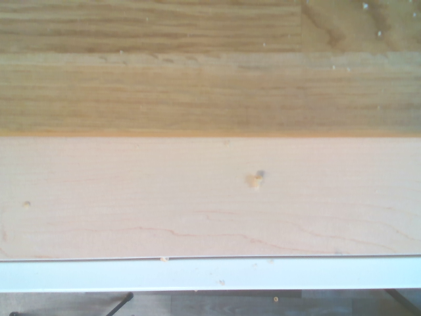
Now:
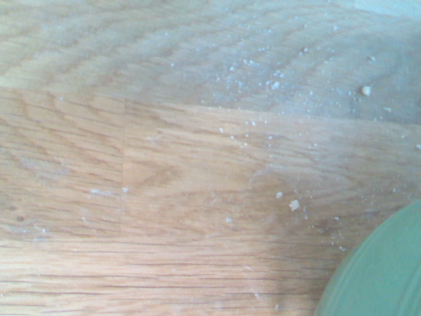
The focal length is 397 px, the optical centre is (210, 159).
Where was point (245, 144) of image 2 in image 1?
out of view
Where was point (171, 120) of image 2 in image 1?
out of view
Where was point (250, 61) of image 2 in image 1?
out of view
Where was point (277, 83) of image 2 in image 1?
out of view
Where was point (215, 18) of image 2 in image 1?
out of view
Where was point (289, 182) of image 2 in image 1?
out of view
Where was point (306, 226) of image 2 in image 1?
out of view
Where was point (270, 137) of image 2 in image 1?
out of view
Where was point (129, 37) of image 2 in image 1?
out of view
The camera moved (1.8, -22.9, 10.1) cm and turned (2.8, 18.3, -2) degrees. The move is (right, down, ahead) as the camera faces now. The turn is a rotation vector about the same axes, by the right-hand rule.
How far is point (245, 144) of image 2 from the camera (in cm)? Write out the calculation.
Same point in image 1: out of view, so can't triangulate
Depth by eye ≈ 16.0 cm
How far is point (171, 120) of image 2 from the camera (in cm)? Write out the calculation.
Same point in image 1: out of view, so can't triangulate
Depth by eye ≈ 15.2 cm
